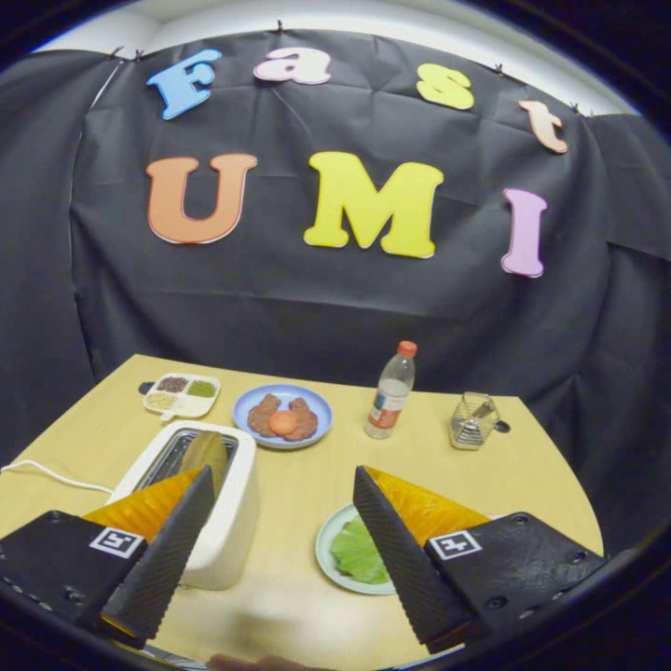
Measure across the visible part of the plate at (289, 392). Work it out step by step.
Actual size ≈ 19.9 cm
Edge pixels: (233, 417), (332, 417)
Apparent size = 332 - 233 = 99 px
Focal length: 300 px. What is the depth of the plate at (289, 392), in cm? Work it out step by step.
Distance = focal length * actual size / apparent size = 300 * 19.9 / 99 = 60.3 cm
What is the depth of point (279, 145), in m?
0.627
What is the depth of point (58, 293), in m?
0.658
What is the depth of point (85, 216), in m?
0.636
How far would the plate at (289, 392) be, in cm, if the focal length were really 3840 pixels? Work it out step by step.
Distance = focal length * actual size / apparent size = 3840 * 19.9 / 99 = 771.9 cm
